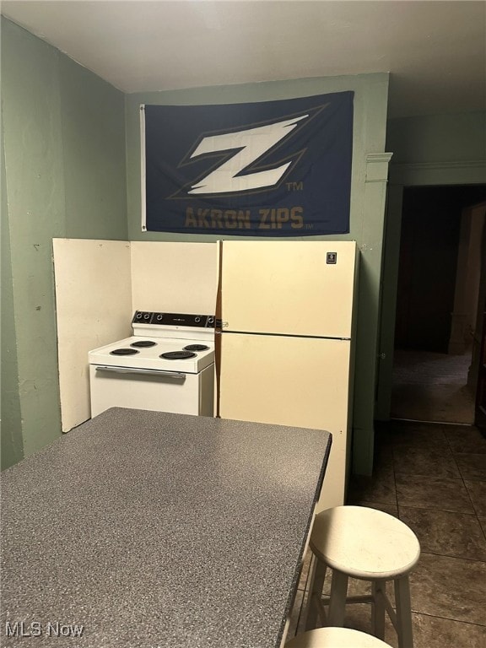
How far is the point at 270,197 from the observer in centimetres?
283

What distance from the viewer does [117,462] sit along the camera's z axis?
47.4 inches

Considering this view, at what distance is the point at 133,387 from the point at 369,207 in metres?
1.78

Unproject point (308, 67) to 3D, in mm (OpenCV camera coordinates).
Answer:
(372, -1462, 2496)

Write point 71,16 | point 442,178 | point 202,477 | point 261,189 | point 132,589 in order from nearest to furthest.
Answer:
point 132,589
point 202,477
point 71,16
point 261,189
point 442,178

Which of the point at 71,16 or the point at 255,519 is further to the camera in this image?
the point at 71,16

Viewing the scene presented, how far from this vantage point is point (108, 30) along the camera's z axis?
210 cm

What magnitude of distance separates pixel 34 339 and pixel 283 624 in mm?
1983

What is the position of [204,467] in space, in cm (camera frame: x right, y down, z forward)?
(-10, 39, 120)

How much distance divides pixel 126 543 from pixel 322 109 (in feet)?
8.49

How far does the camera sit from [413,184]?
11.4ft

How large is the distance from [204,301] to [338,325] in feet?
3.48

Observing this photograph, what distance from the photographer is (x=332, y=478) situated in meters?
2.39

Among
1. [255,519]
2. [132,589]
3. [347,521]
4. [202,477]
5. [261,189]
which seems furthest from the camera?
[261,189]

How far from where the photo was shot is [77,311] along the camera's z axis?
8.36 feet

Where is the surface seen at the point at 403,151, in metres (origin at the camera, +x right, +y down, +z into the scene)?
(1.26, -1.35, 3.43)

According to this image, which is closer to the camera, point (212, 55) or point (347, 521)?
point (347, 521)

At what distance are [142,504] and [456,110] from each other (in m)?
3.48

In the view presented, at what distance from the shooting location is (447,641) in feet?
5.65

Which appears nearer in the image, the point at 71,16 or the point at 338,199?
the point at 71,16

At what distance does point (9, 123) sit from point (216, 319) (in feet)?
4.46

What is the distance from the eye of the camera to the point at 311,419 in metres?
2.37

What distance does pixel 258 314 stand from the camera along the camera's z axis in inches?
93.3
